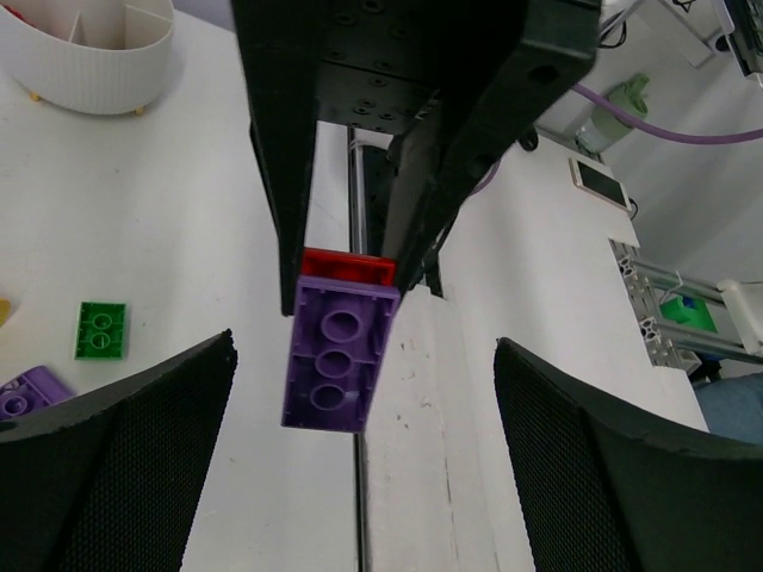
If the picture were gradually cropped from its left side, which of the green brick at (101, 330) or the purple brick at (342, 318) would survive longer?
the purple brick
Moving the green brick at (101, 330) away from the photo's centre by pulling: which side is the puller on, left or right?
left
